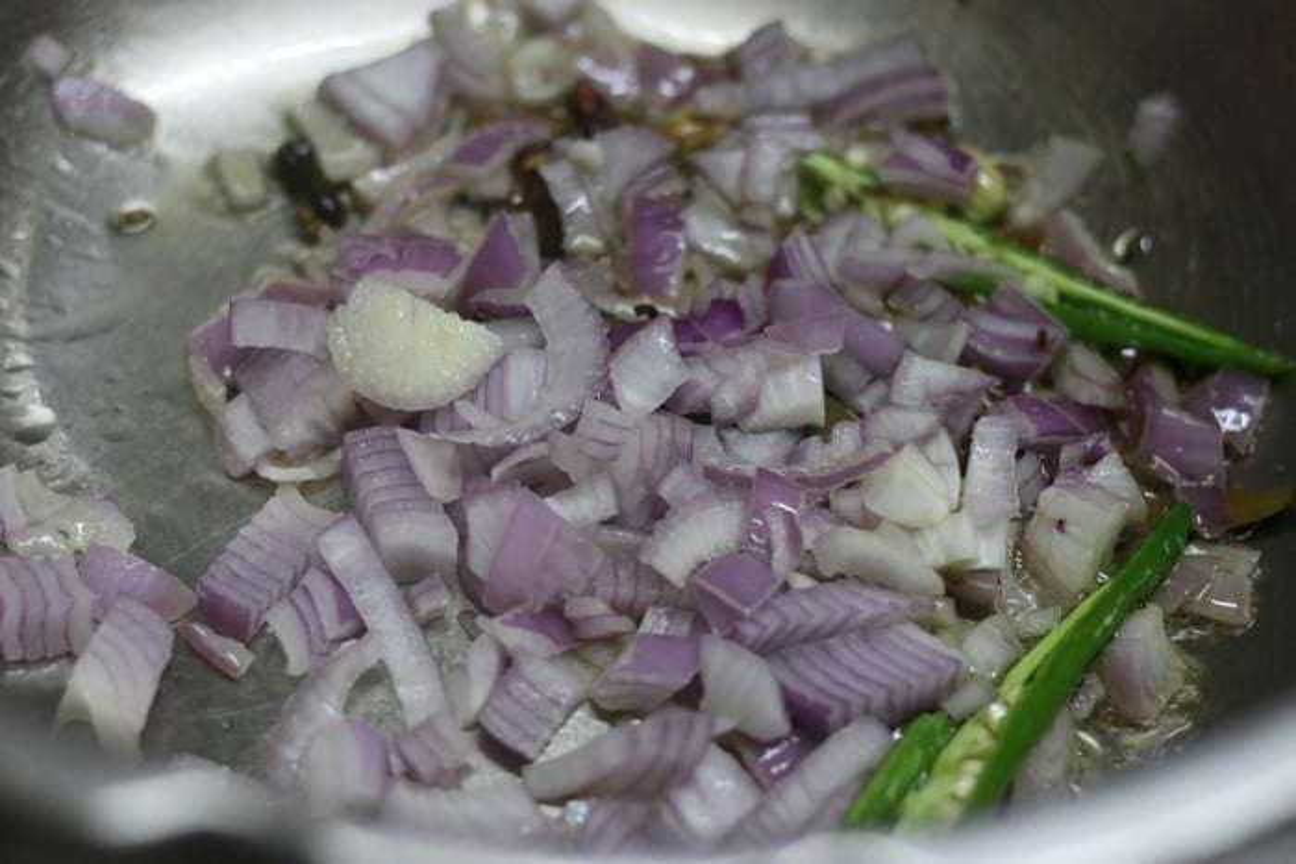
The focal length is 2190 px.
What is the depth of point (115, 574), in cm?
24.5
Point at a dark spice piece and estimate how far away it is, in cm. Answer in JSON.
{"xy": [537, 200], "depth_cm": 28.2}
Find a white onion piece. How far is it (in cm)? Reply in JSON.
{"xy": [386, 618], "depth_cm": 24.3}
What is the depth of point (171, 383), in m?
0.27
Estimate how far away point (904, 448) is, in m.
0.25
